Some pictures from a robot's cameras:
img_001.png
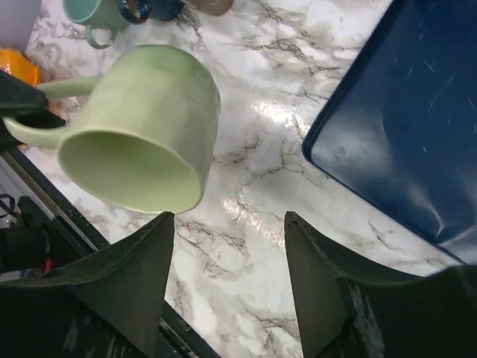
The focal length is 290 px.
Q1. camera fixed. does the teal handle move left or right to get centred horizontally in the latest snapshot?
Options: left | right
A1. right

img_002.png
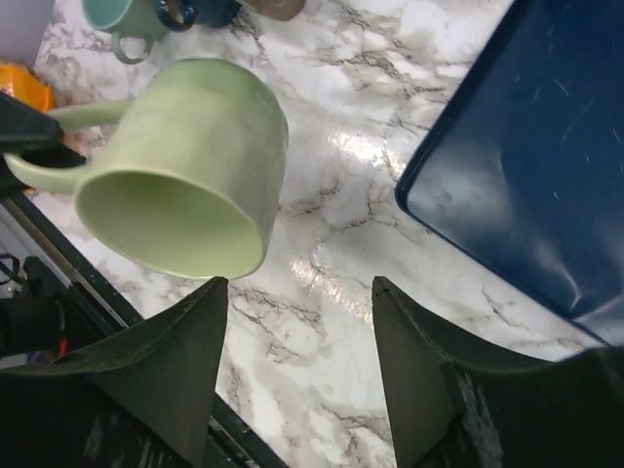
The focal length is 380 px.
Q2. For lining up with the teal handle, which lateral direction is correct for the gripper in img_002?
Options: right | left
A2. left

